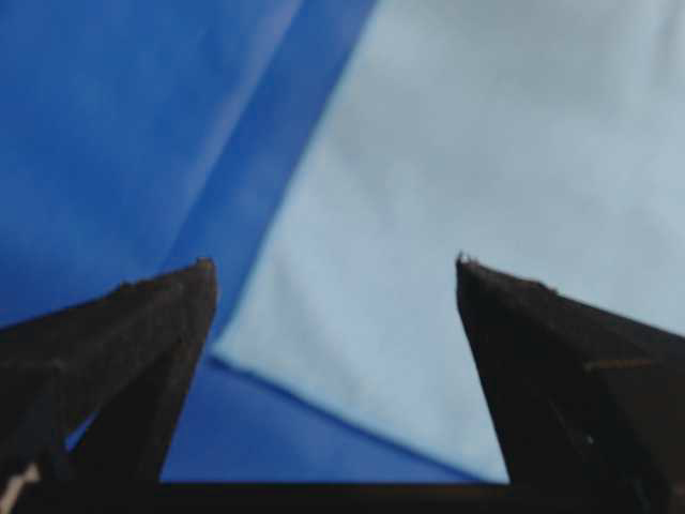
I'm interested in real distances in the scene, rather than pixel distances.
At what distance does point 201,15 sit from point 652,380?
0.332 meters

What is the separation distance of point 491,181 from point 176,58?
17.2 cm

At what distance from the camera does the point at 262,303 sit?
28.7cm

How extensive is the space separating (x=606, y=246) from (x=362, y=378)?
0.123 m

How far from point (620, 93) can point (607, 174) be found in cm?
5.0

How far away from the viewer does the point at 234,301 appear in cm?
28.7

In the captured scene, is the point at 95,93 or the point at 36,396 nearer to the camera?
the point at 36,396

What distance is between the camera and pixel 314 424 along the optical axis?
0.263 metres

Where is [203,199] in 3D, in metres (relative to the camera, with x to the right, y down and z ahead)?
(-0.057, -0.024, 0.309)

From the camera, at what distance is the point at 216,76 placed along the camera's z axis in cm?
34.5

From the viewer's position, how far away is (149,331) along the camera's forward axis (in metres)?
0.121

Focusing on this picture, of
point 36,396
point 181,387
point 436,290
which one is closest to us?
point 36,396

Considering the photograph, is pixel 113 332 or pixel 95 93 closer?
pixel 113 332

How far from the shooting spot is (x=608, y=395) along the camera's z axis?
0.291 ft

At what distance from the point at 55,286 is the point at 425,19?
23.2cm

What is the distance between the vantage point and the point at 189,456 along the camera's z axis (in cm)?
25.7

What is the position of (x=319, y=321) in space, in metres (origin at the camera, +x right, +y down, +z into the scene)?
(-0.004, 0.029, 0.283)

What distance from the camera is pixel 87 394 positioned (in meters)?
0.098

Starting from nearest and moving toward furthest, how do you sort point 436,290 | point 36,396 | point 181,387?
point 36,396 < point 181,387 < point 436,290

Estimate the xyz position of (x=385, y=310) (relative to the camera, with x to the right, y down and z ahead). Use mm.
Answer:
(23, 24, 285)

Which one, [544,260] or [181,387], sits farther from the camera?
[544,260]

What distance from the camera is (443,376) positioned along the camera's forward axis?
272 millimetres

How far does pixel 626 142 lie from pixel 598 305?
0.291 feet
